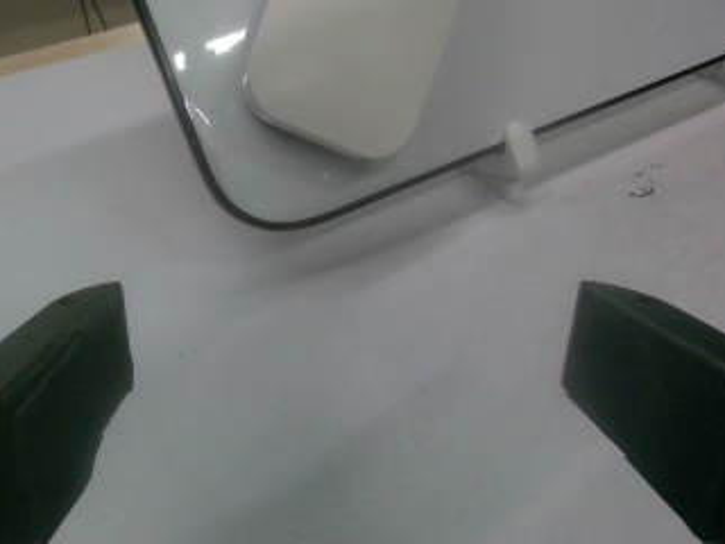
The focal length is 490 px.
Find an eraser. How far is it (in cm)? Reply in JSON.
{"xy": [350, 69], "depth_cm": 17.9}
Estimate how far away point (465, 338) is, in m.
0.18
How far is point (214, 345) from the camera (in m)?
0.19
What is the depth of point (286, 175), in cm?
18.2
